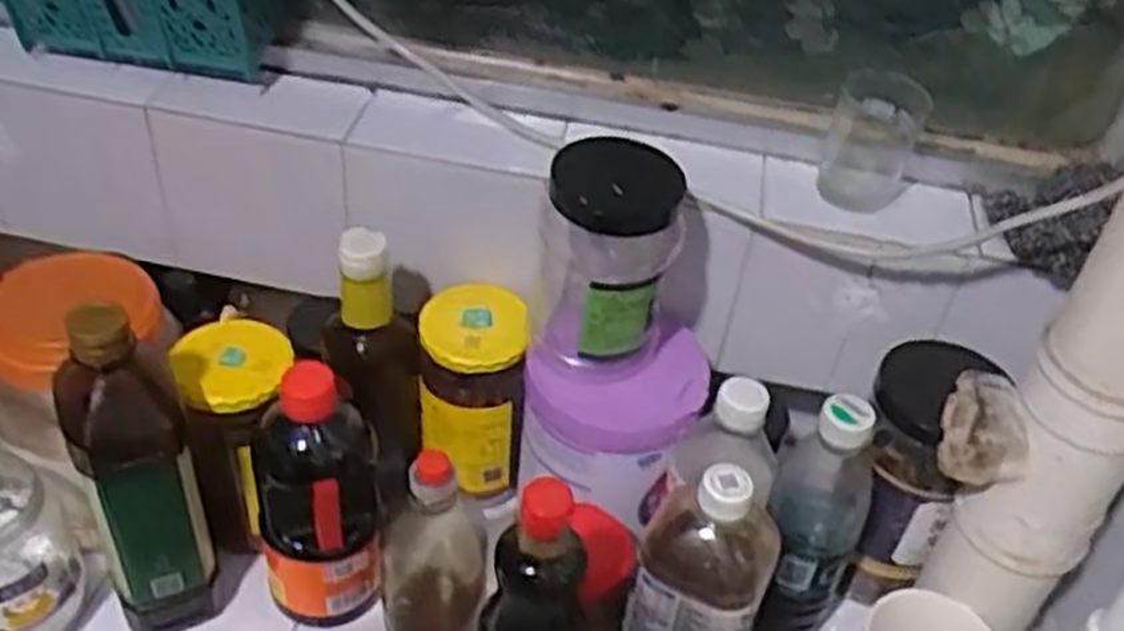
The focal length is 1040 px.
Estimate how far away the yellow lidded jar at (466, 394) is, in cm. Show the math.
Edges: (485, 282), (485, 507)
Physical span: about 17.1 cm
Span in pixels = 507 - 282 = 225 px
Distance from the camera = focal length * physical span / span in pixels = 1040 * 17.1 / 225 = 79.0 cm
